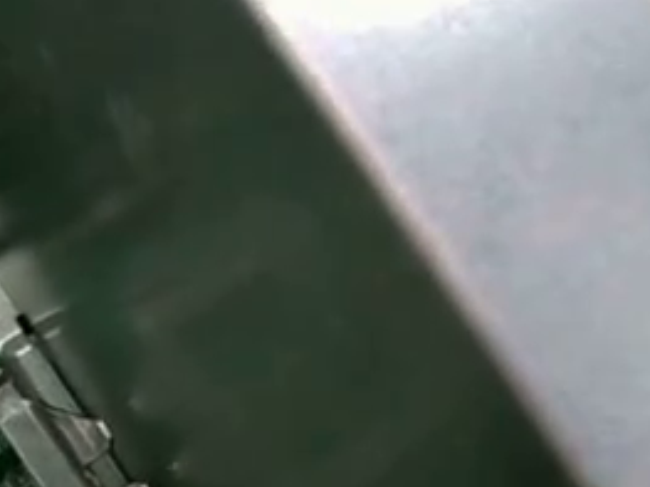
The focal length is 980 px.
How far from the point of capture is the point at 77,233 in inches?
4.15

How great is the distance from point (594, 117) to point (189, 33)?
0.070 ft

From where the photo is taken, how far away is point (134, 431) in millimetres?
147

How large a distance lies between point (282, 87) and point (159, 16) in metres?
0.012

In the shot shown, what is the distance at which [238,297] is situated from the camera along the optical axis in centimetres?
7.1

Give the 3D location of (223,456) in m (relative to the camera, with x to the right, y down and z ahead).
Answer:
(-0.011, 0.023, 0.103)

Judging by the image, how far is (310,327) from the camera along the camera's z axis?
0.062m

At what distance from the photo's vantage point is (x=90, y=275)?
0.370 ft

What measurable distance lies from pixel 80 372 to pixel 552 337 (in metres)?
0.130

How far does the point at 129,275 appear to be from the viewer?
9.6cm

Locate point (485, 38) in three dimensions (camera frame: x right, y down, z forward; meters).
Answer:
(0.008, -0.010, 0.050)

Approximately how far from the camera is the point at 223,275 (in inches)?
2.79

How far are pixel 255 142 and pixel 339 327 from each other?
12 millimetres

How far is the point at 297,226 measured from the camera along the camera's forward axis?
56 mm

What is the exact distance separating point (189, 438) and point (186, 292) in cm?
3.8

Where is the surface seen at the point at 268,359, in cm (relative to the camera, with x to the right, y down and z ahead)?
(-0.4, 0.9, 7.3)

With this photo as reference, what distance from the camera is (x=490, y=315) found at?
46 mm
